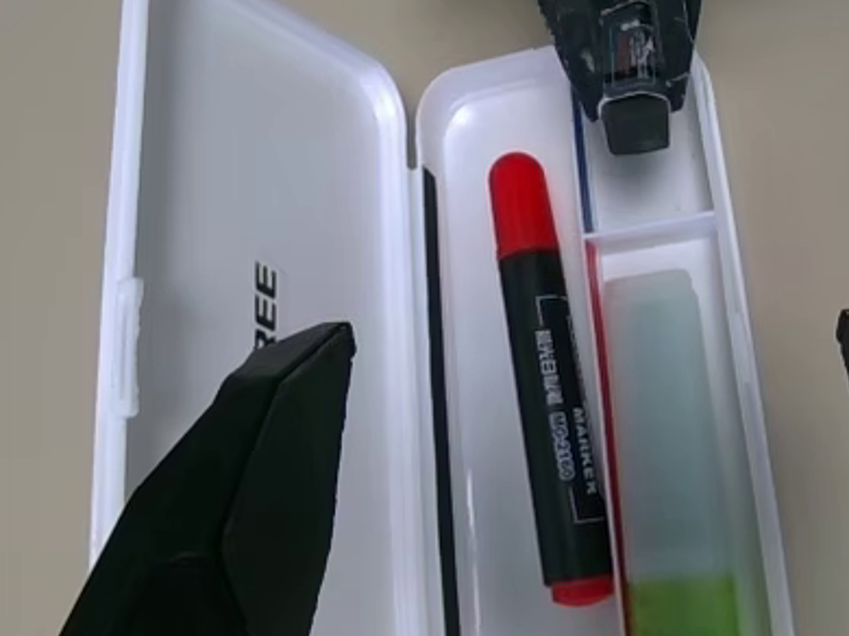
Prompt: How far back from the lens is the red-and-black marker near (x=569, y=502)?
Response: 21.4 cm

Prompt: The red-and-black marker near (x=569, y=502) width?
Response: 1.7 cm

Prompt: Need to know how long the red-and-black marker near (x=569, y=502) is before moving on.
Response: 12.4 cm

